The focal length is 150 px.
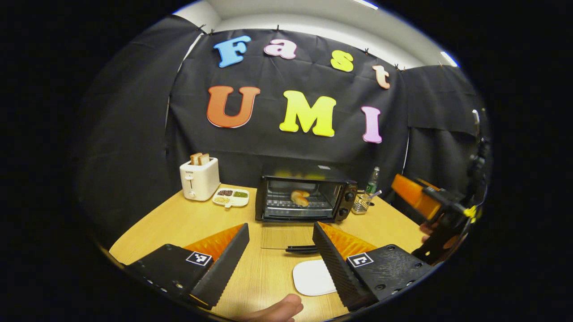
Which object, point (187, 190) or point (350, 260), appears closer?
point (350, 260)

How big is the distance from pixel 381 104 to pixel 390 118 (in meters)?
0.13

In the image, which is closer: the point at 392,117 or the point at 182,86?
the point at 182,86

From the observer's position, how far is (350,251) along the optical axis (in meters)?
0.08

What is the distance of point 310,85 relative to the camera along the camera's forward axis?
0.76 m

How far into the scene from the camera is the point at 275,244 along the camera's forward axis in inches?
13.16

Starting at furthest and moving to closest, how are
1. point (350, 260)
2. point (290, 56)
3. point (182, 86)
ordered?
point (290, 56), point (182, 86), point (350, 260)

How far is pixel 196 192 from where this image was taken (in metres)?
0.47

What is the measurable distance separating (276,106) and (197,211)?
713 mm

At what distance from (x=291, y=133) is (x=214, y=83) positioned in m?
0.60

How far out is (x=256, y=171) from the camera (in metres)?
0.80

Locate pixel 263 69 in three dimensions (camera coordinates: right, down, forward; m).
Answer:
(-0.131, -0.662, 0.694)

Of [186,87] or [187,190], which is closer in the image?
[187,190]

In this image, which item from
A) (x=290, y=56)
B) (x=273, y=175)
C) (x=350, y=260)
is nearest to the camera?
(x=350, y=260)

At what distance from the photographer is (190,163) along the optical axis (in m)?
0.50

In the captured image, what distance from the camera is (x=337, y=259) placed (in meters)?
0.07

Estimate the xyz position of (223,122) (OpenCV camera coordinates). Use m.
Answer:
(-0.344, -0.264, 0.726)

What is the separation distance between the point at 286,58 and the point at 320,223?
102.3cm

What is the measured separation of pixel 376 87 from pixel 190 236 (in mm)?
1371

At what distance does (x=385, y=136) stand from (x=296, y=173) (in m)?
0.80

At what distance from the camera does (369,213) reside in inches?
20.44

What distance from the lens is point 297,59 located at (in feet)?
2.31

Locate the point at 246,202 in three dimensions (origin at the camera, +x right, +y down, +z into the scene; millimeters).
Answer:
(-146, 171, 522)
